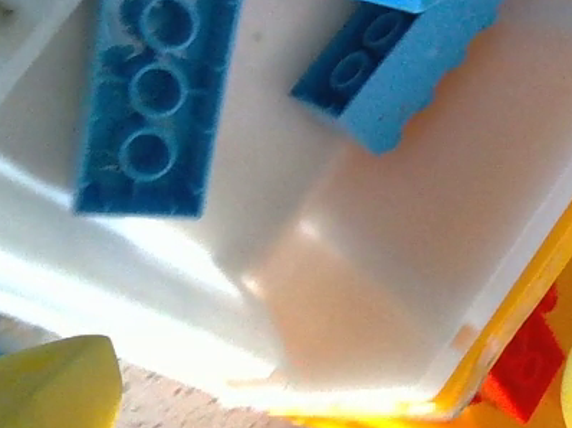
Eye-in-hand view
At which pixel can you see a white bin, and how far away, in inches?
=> (447, 208), 6 in
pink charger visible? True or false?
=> false
